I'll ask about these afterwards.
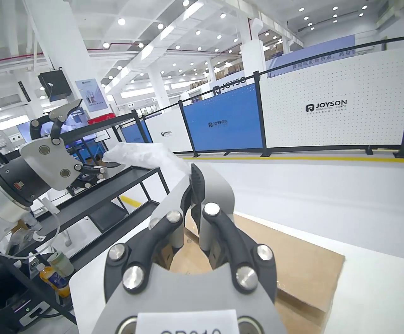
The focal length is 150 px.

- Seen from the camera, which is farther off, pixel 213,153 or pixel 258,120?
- Pixel 213,153
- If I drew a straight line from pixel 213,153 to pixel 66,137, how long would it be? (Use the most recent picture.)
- About 2.62 m
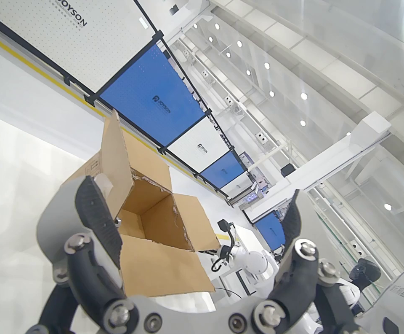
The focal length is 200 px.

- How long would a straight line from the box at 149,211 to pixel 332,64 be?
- About 9.48 m
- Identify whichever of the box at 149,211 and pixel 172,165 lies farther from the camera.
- Pixel 172,165
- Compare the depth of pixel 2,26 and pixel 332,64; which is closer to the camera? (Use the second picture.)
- Pixel 2,26
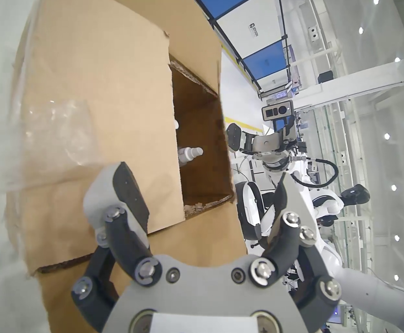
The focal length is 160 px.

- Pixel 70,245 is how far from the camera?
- About 0.10 m
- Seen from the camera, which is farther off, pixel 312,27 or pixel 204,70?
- Pixel 312,27
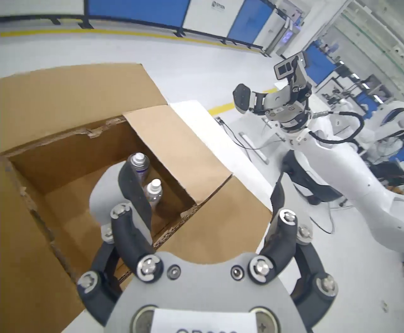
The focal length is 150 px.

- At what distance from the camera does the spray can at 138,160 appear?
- About 0.31 m
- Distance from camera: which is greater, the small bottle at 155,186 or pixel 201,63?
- Pixel 201,63
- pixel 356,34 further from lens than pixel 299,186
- Yes
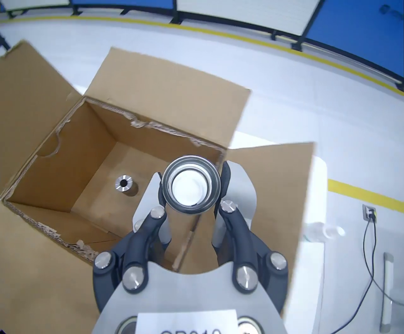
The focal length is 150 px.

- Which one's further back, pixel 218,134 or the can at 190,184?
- Pixel 218,134
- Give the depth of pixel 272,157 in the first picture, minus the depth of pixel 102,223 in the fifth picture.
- 1.89 m
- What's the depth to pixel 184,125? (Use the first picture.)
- About 3.03 m
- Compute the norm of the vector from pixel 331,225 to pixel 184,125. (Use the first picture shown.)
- About 2.63 m
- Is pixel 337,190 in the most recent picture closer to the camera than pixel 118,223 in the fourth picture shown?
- No
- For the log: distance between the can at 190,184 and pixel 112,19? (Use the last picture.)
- About 2.66 m
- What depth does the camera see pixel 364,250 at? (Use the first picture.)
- About 0.34 m
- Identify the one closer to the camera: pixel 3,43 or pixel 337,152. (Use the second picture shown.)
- Pixel 3,43
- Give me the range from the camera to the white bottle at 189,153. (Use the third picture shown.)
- About 0.29 m
